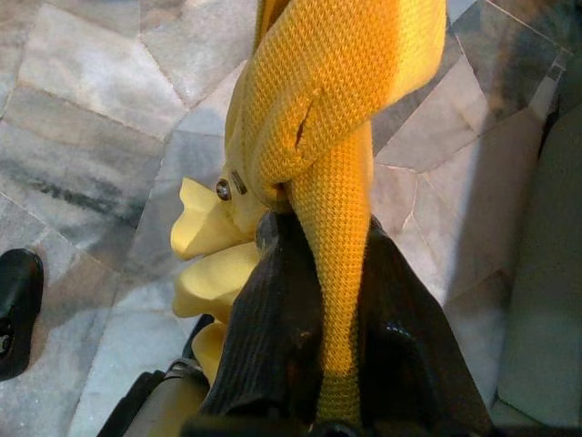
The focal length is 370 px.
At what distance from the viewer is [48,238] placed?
608mm

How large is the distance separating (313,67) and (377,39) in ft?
0.036

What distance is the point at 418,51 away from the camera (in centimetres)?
6.4

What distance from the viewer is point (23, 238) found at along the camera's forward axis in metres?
0.602

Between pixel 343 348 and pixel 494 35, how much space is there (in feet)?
3.293

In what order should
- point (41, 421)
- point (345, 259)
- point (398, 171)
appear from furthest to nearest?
1. point (398, 171)
2. point (41, 421)
3. point (345, 259)

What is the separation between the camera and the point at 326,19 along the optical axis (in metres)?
0.058

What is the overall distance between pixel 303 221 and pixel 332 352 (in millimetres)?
23

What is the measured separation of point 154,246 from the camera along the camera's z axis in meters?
0.635

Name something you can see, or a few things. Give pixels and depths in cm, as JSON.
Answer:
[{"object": "yellow cloth", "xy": [337, 109], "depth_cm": 6.0}]

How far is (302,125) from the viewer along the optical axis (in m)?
0.063

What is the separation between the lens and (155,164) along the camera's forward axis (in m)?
0.655

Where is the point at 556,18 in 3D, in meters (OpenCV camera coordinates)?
(0.631, -0.461, 0.881)

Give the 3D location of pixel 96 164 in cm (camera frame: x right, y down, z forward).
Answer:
(-34.0, -8.3, 63.7)

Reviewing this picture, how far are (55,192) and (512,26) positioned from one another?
102.8 centimetres

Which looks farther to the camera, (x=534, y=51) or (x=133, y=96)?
(x=534, y=51)

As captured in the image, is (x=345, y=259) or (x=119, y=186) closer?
(x=345, y=259)

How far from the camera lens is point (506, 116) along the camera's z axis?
0.826m
